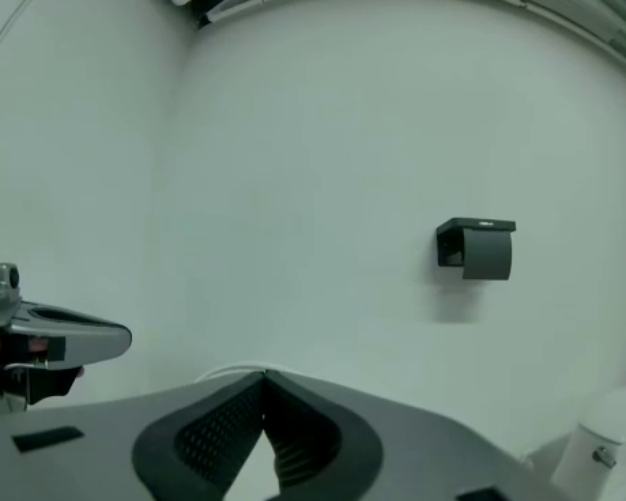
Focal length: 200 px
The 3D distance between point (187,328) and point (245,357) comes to 26cm.
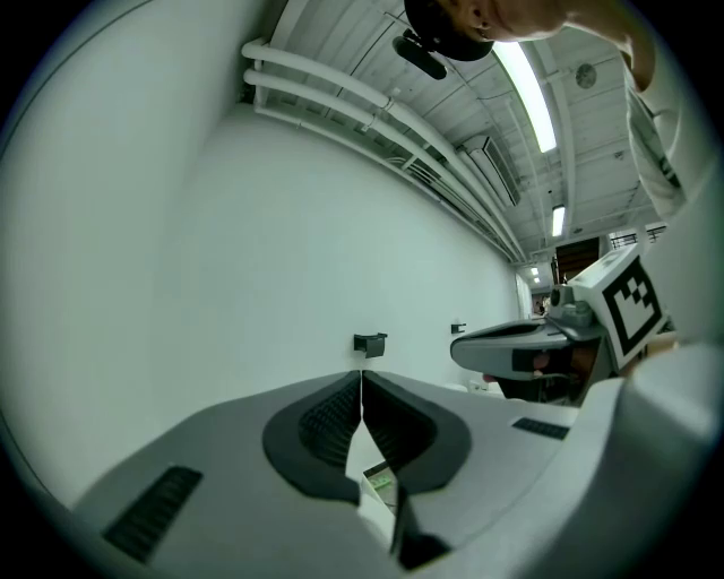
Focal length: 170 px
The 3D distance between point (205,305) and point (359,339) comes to 80cm.
